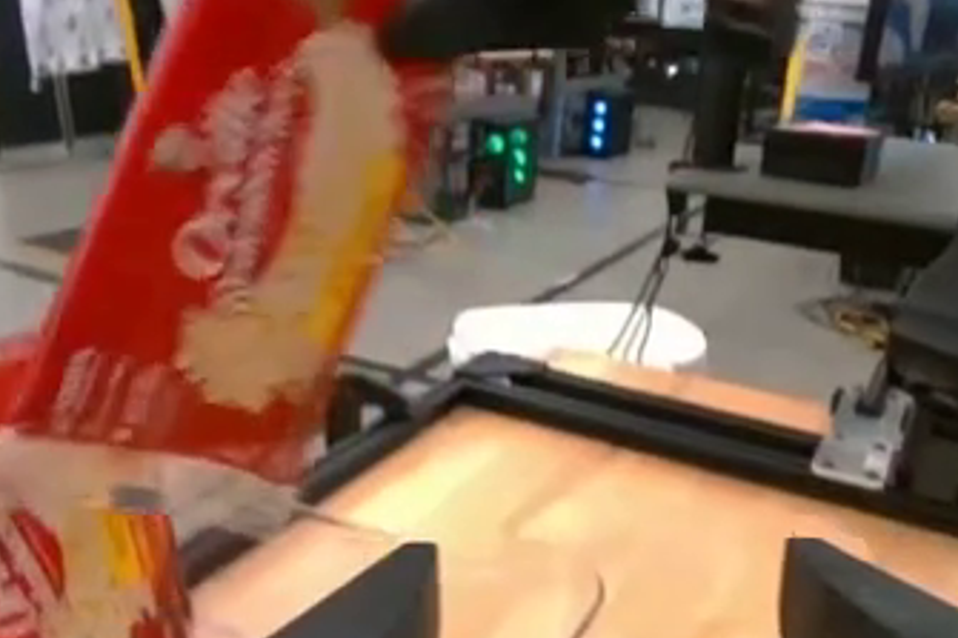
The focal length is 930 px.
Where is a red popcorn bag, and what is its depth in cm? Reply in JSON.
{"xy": [207, 310], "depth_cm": 26.0}
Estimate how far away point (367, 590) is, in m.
0.087
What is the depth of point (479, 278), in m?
3.817
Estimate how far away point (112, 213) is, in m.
0.234
